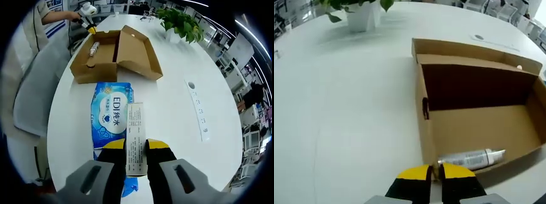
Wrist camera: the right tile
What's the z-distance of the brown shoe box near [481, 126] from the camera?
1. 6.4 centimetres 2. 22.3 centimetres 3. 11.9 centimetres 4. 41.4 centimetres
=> 2
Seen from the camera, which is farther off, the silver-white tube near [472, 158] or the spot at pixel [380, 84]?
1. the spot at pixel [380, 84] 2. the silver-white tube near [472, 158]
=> 1
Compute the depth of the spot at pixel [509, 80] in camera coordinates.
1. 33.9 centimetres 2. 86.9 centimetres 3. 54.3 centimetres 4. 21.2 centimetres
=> 4
